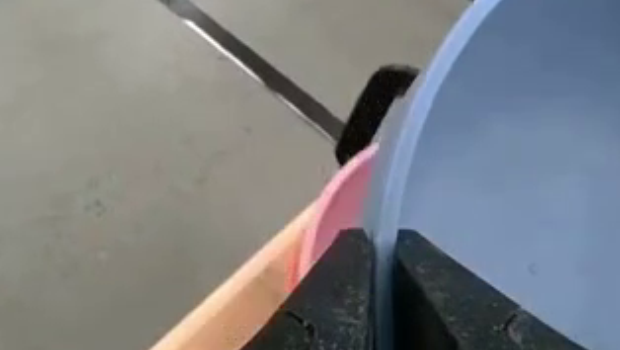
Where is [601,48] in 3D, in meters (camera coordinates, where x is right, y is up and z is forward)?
(0.066, 0.029, 0.143)

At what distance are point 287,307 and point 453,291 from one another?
0.021 meters

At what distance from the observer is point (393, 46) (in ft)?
6.433

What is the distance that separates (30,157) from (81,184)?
0.135 m

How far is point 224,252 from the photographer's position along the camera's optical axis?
1.405 meters

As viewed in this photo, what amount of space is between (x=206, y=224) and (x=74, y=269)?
11.42 inches

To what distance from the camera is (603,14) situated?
13.7cm

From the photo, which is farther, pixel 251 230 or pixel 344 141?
pixel 251 230

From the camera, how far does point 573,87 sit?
14.7cm

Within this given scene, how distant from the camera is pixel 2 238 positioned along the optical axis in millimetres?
1302

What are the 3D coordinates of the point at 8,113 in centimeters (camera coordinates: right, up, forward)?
(-69.4, 14.2, 147.6)

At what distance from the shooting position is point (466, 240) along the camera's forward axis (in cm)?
14.4

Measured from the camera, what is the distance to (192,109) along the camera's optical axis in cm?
161.7

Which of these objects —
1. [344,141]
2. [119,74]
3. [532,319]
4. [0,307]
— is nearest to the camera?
[532,319]

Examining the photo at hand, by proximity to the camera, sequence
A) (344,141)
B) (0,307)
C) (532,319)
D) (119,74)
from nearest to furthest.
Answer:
(532,319), (344,141), (0,307), (119,74)

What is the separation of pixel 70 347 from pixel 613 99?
123.3cm

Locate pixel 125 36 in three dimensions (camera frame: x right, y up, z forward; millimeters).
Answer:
(-494, 371, 1705)

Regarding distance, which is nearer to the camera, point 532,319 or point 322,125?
point 532,319

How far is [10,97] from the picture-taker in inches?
59.01

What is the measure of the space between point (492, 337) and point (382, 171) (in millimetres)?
45

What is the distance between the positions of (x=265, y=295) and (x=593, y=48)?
208mm

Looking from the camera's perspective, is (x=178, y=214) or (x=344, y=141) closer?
(x=344, y=141)

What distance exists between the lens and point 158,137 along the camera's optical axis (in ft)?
5.056
